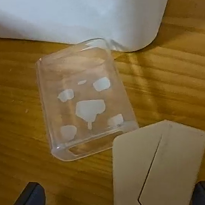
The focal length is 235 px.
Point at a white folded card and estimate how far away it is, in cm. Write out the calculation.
Position in the image: (154, 185)
Edges: (112, 172), (192, 190)
Span in the image = √((192 − 112)² + (190 − 172)²) = 82 px
Actual span ≈ 3.9 cm
Depth = focal length × actual span / span in the image = 235 × 3.9 / 82 = 11.2 cm
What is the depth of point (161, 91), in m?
0.15
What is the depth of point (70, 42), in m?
0.16
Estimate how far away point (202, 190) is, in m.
0.10
